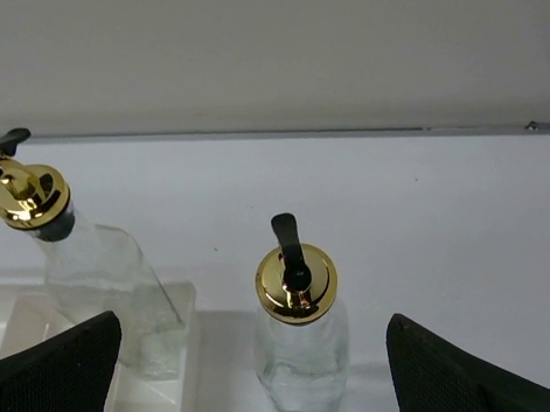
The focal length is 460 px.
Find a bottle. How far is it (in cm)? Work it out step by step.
Position in the image: (97, 272)
Edge pixels: (44, 282), (124, 231)
Apparent span = sqrt((124 - 44)**2 + (282 - 231)**2) = 95 px
Real span ~ 5.5 cm
Distance = focal length * real span / apparent span = 460 * 5.5 / 95 = 26.6 cm
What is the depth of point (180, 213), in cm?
53.2
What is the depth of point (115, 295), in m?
0.28
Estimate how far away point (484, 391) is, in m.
0.08
